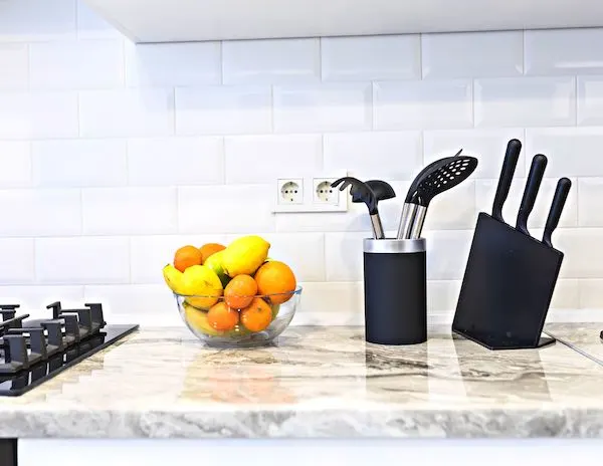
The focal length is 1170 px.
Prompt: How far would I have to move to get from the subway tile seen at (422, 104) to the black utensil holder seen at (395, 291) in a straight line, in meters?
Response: roughly 0.441 m

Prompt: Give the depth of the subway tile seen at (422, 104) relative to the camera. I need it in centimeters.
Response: roughly 232.2 cm

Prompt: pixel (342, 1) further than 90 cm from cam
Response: yes

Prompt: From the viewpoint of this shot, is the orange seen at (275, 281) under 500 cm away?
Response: yes

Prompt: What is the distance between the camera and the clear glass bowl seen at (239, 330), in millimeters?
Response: roughly 2060 mm

